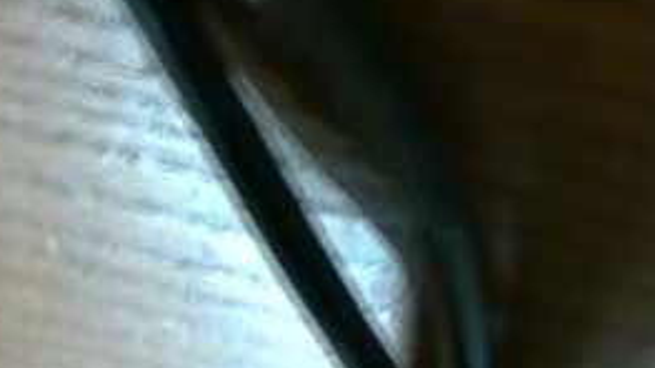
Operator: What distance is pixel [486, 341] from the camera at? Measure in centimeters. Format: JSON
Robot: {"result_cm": 7.8}
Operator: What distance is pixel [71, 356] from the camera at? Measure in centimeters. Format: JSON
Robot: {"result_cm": 9.4}
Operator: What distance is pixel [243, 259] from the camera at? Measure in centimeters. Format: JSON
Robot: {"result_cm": 7.8}
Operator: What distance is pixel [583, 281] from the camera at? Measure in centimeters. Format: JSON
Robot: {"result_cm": 7.3}
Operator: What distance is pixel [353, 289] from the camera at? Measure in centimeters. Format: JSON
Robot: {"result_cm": 7.8}
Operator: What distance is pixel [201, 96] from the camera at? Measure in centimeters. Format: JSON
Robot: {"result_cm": 6.8}
